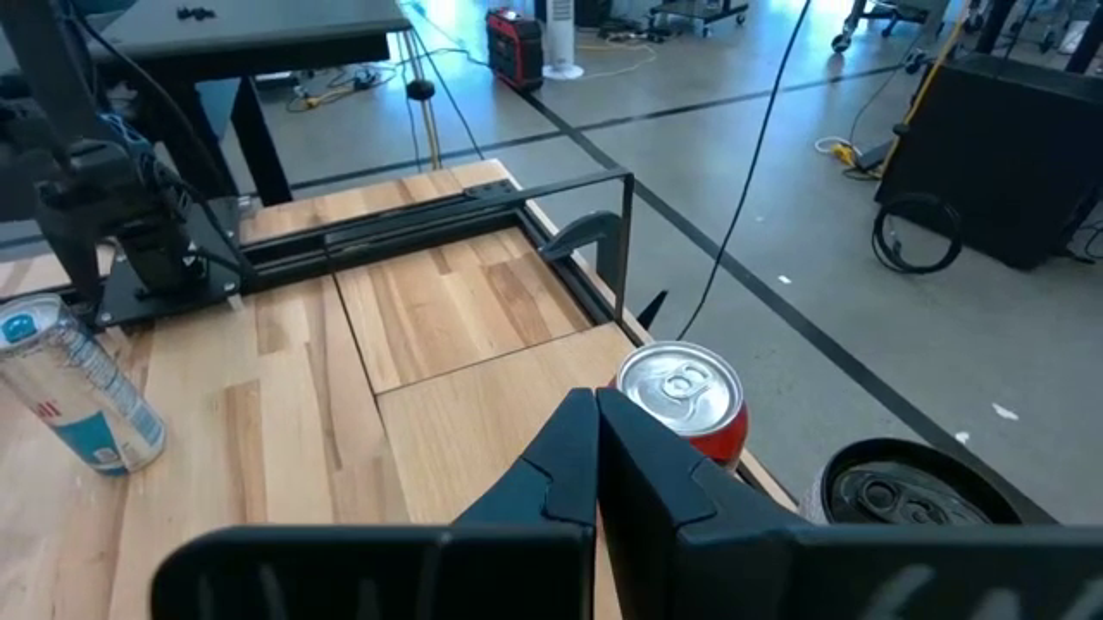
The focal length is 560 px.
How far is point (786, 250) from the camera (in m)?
2.087
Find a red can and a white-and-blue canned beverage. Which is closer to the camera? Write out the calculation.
Red can: at (676, 378), depth ≈ 24.8 cm
White-and-blue canned beverage: at (62, 376), depth ≈ 36.3 cm
Comparison: 24.8 < 36.3
Closer: red can
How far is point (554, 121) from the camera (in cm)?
311.2
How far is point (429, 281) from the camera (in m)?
0.585
